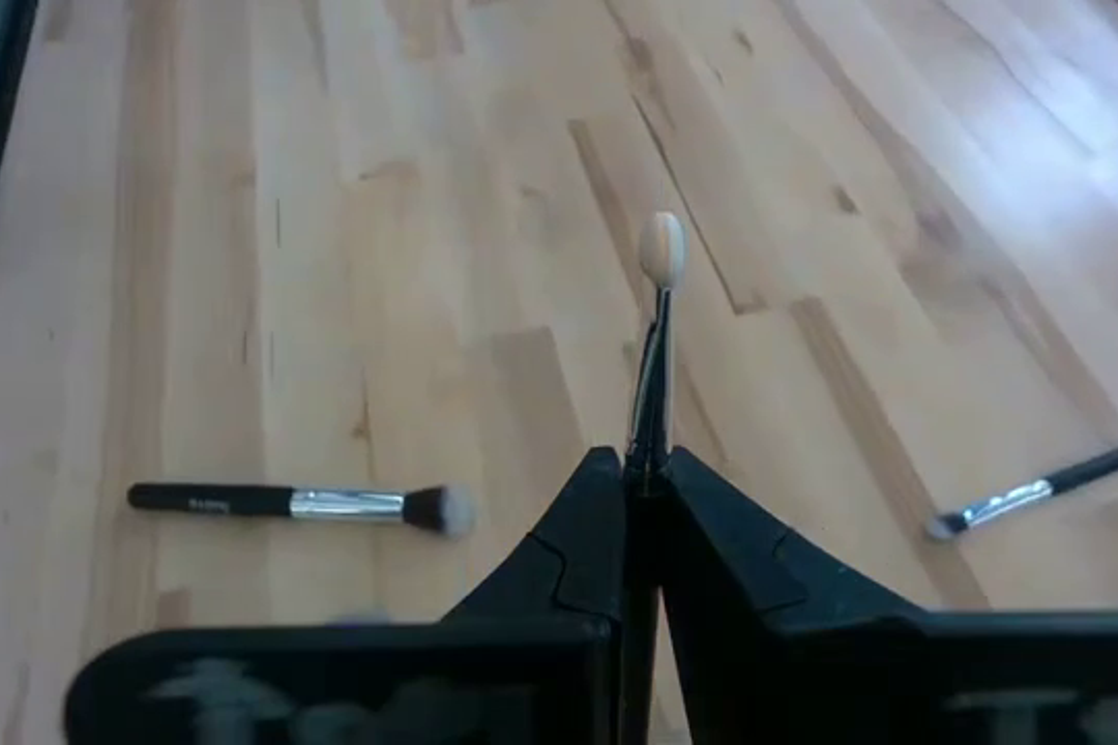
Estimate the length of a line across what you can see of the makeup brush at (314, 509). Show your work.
Physical size ≈ 13.6 cm
Edges: (137, 507), (472, 512)
Apparent size = √((472 − 137)² + (512 − 507)²) = 335 px
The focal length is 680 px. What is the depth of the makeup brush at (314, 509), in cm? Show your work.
Depth = focal length × physical size ÷ apparent size = 680 × 13.6 ÷ 335 = 27.6 cm
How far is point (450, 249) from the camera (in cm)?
34.6
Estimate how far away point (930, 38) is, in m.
0.426
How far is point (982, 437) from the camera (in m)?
0.290
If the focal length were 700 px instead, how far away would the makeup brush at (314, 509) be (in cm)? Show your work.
Depth = focal length × physical size ÷ apparent size = 700 × 13.6 ÷ 335 = 28.4 cm
